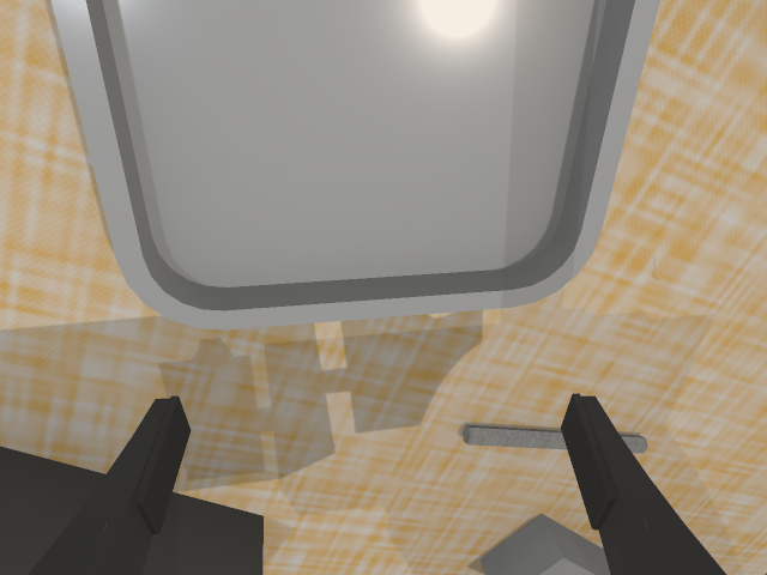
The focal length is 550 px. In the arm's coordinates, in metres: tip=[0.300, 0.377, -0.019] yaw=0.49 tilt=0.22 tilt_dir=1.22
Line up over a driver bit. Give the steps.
Driver bit: at (532, 437)
Going straight down, the gripper lands at: (357, 332)
Gap right in the picture ≈ 0.065 m
Gap up in the picture ≈ -0.053 m
Picture right, in the arm's axes = (cos(yaw), sin(yaw)) = (cos(0.49), sin(0.49)) = (0.882, 0.471)
Picture up, in the arm's axes = (-sin(yaw), cos(yaw)) = (-0.471, 0.882)
Move = gap right * picture right + gap up * picture up = 0.065 * (0.882, 0.471) + (-0.053) * (-0.471, 0.882) = (0.082, -0.016) m
Goal = tip + move = (0.300, 0.377) + (0.082, -0.016) = (0.382, 0.361) m
Length of the move = sqrt(0.082^2 + (-0.016)^2) = 0.084 m
Already lined up (within 0.02 m)? 0.084 >= 0.02, so no
